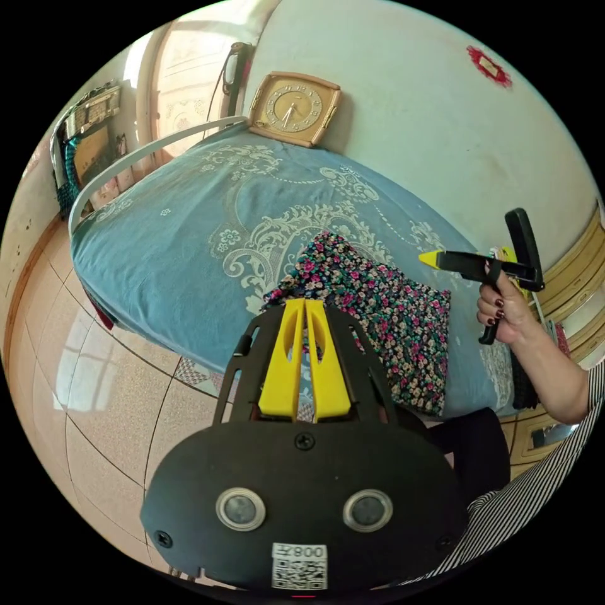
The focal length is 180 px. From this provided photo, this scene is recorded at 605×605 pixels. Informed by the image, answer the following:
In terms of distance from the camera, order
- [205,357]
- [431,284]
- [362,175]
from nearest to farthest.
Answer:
[205,357], [431,284], [362,175]

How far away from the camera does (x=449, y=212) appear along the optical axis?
977 mm

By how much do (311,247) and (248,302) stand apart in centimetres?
19.8

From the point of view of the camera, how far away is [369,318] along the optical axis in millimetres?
404

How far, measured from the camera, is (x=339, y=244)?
45.6 centimetres

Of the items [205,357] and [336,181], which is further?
[336,181]

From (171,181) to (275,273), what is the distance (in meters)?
0.611

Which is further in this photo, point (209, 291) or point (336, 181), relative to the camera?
point (336, 181)

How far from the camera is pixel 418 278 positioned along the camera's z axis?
0.608m

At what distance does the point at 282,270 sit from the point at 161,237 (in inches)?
14.51

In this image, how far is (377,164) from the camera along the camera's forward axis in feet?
3.133

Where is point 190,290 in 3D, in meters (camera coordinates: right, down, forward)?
(-0.261, -0.039, 0.354)

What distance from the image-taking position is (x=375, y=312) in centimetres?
41.7

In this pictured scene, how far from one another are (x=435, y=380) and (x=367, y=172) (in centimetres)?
121.7

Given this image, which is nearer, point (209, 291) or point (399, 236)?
point (209, 291)

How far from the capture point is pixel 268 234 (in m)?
0.484

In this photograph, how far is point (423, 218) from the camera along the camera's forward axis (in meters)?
0.892

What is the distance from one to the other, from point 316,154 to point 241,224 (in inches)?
32.53

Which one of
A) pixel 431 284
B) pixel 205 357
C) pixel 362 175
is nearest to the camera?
pixel 205 357

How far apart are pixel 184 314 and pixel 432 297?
0.692 meters

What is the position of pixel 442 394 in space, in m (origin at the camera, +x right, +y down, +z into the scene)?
(0.359, 0.226, 0.347)

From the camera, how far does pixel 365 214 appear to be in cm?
68.4

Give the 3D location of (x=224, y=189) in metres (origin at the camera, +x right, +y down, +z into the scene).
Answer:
(-0.295, -0.431, 0.520)
